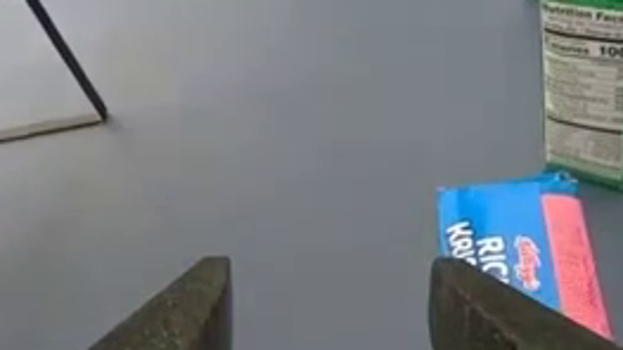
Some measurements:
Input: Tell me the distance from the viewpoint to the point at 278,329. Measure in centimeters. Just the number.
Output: 35.8
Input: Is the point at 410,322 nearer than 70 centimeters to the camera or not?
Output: Yep
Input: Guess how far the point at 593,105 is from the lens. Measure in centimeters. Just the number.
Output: 32.8
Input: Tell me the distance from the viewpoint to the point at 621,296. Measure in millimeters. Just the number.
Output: 326
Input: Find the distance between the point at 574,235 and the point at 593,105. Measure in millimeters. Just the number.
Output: 135
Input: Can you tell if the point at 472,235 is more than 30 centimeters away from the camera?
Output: Nope
